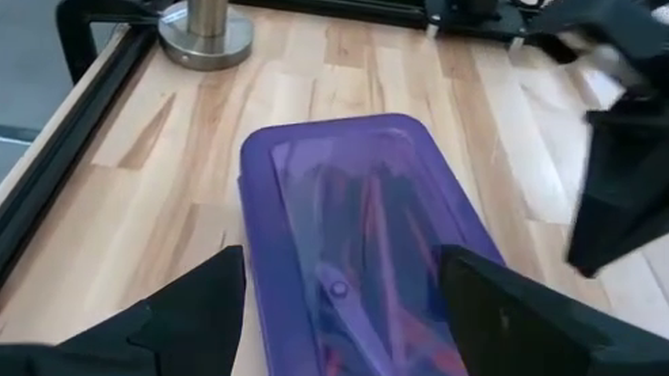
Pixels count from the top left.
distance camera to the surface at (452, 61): 0.517 m
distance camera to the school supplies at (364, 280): 0.235 m
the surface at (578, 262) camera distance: 0.228 m
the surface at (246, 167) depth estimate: 0.276 m
